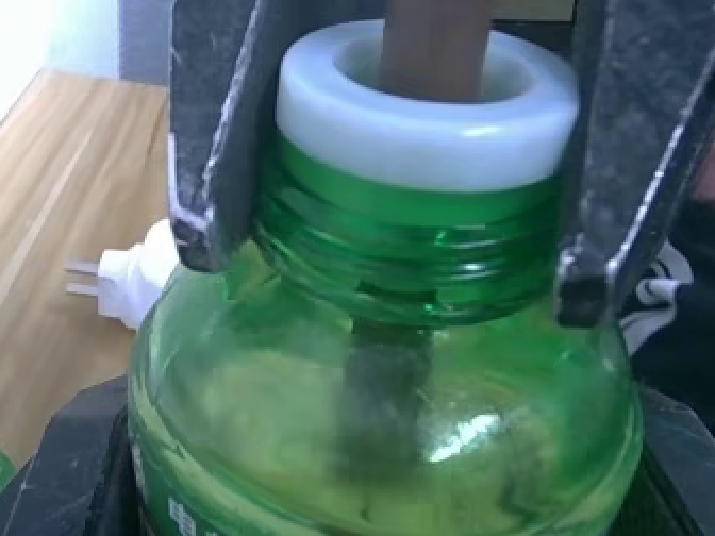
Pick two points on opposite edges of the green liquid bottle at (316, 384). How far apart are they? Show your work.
Actual size: about 4.0 cm
Endpoints: (130, 409), (622, 345)
Size in the image = sqrt((622 - 130)^2 + (409 - 345)^2) = 496 px
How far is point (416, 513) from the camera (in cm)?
6.0
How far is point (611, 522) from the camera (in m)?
0.068
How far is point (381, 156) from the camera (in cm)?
5.4
